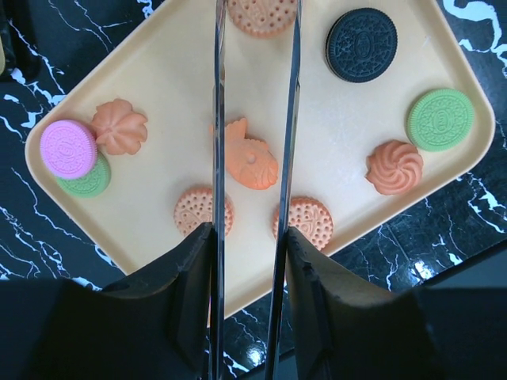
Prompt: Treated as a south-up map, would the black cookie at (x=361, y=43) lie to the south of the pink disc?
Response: Yes

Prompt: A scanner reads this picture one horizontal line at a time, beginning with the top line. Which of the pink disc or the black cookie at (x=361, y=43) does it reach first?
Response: The black cookie

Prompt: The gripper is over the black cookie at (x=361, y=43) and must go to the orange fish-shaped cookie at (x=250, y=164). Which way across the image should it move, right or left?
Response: Left

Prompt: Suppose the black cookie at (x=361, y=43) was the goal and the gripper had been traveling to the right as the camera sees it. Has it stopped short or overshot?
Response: Stopped short

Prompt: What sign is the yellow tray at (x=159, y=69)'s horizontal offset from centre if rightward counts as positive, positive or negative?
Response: Negative

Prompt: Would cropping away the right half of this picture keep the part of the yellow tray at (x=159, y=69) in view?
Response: Yes

